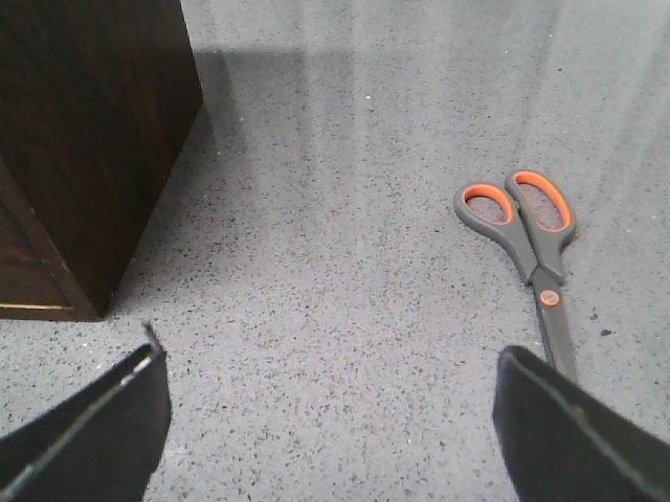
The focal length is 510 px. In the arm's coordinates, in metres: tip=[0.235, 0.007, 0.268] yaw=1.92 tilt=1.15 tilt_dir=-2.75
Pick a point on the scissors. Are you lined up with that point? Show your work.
Scissors: pixel (534, 245)
Going straight down, the gripper lands: below the image
Error right in the image ~ 0.118 m
Error up in the image ~ 0.174 m
Image right, in the arm's axes = (cos(yaw), sin(yaw)) = (cos(1.92), sin(1.92)) = (-0.342, 0.940)
Image up, in the arm's axes = (-sin(yaw), cos(yaw)) = (-0.940, -0.342)
Move = error right * image right + error up * image up = 0.118 * (-0.342, 0.940) + 0.174 * (-0.940, -0.342) = (-0.204, 0.051) m
New position = tip + move = (0.235, 0.007) + (-0.204, 0.051) = (0.031, 0.058) m
Distance to move = sqrt((-0.204)**2 + 0.051**2) = 0.210 m
Lined up (within 0.02 m)? 0.210 >= 0.02, so no
